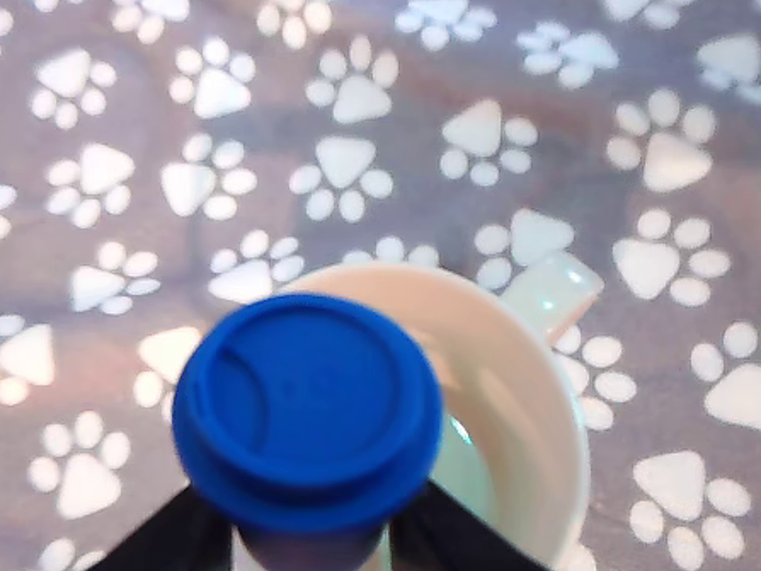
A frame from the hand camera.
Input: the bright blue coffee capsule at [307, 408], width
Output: 3.1 cm
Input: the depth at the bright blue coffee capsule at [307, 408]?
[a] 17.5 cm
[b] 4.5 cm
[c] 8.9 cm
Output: c
